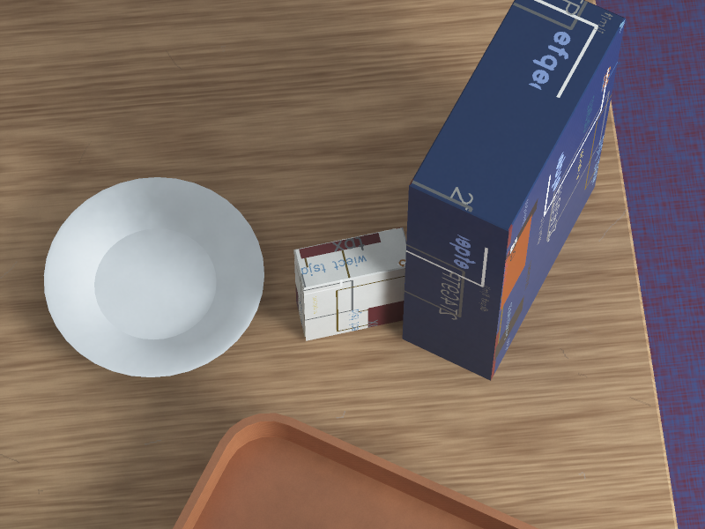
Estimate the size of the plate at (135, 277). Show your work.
Physical size ≈ 14.1 cm
Edge pixels: (44, 277), (263, 277)
Apparent size = 263 - 44 = 219 px
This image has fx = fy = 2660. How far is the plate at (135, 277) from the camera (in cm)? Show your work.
Depth = focal length · physical size / apparent size = 2660 · 14.1 / 219 = 171.3 cm
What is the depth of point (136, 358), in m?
1.682
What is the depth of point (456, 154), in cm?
151.1
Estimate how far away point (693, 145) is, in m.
2.502
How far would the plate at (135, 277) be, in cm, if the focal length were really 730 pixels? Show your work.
Depth = focal length · physical size / apparent size = 730 · 14.1 / 219 = 47.0 cm
